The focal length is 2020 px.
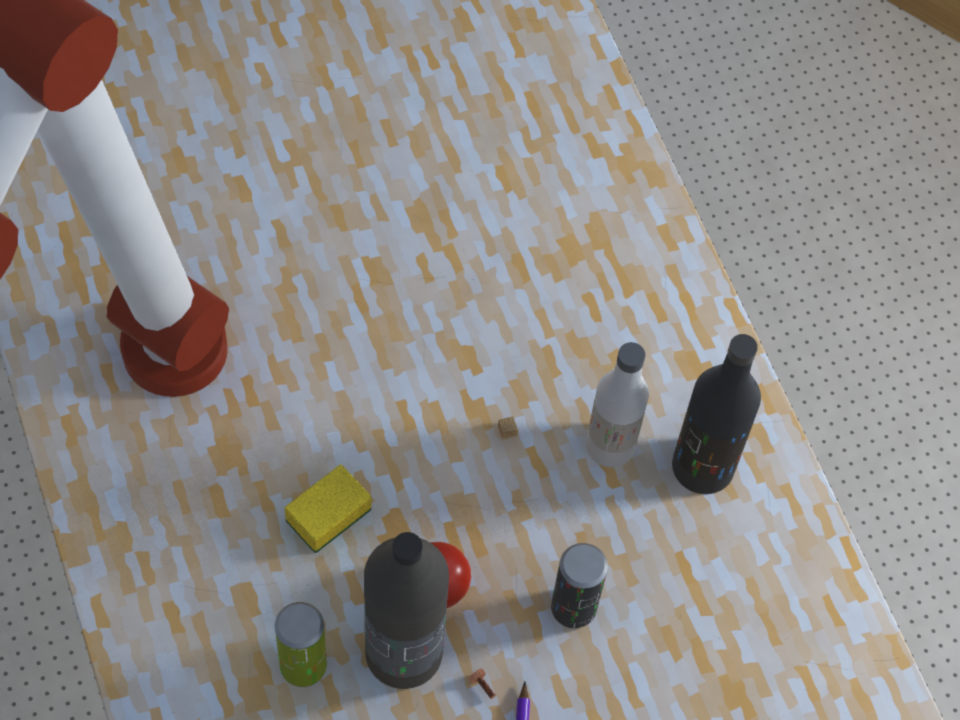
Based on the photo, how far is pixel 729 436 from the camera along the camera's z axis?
2260mm

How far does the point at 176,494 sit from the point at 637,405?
551mm

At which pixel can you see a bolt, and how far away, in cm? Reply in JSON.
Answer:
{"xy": [482, 682], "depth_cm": 226.4}

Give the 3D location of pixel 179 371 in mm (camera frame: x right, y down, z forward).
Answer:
(-358, 14, 2405)

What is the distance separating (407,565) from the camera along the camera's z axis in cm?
202.2

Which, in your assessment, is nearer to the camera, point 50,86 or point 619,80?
point 50,86

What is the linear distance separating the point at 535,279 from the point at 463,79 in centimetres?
31.6

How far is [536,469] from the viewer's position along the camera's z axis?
94.64 inches

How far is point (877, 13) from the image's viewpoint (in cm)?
386.9

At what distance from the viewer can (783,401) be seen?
2462 mm

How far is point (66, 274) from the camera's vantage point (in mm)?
2500

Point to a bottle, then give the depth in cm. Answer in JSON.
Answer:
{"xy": [718, 421], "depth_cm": 223.3}

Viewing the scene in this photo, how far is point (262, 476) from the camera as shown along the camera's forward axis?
93.85 inches

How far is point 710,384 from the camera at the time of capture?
222.1cm

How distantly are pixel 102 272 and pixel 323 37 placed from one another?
452 mm

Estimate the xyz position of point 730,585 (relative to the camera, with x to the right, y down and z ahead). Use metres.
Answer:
(0.291, 0.262, 2.345)

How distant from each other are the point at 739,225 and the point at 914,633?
31.77 inches

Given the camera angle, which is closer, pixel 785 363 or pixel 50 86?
pixel 50 86
